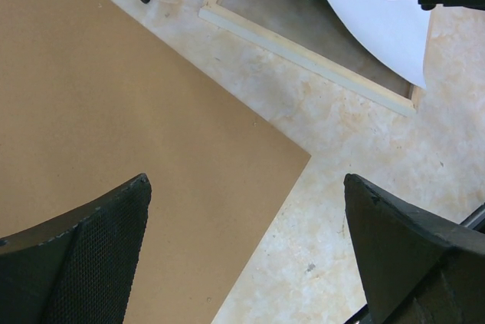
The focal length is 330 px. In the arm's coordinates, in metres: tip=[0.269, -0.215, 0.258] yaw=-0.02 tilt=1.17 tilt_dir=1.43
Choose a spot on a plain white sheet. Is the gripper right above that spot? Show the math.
Plain white sheet: at (387, 24)
Spot straight below the gripper: (188, 214)
Gap right in the picture ≈ 0.276 m
Gap up in the picture ≈ 0.278 m
Picture right, in the arm's axes = (cos(yaw), sin(yaw)) = (cos(-0.02), sin(-0.02)) = (1.000, -0.020)
Picture up, in the arm's axes = (-sin(yaw), cos(yaw)) = (0.020, 1.000)
Move = gap right × picture right + gap up × picture up = 0.276 × (1.000, -0.020) + 0.278 × (0.020, 1.000) = (0.282, 0.272) m
Target = tip + move = (0.269, -0.215) + (0.282, 0.272) = (0.551, 0.057) m
Distance to move = √(0.282² + 0.272²) = 0.392 m
Lined up (within 0.02 m)? 0.392 ≥ 0.02, so no
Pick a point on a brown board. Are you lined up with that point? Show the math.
Brown board: at (64, 105)
Spot straight below the gripper: (188, 214)
Gap right in the picture ≈ -0.140 m
Gap up in the picture ≈ 0.112 m
Picture right, in the arm's axes = (cos(yaw), sin(yaw)) = (cos(-0.02), sin(-0.02)) = (1.000, -0.020)
Picture up, in the arm's axes = (-sin(yaw), cos(yaw)) = (0.020, 1.000)
Move = gap right × picture right + gap up × picture up = -0.140 × (1.000, -0.020) + 0.112 × (0.020, 1.000) = (-0.138, 0.115) m
Target = tip + move = (0.269, -0.215) + (-0.138, 0.115) = (0.131, -0.100) m
Distance to move = √((-0.138)² + 0.115²) = 0.180 m
Lined up (within 0.02 m)? 0.180 ≥ 0.02, so no
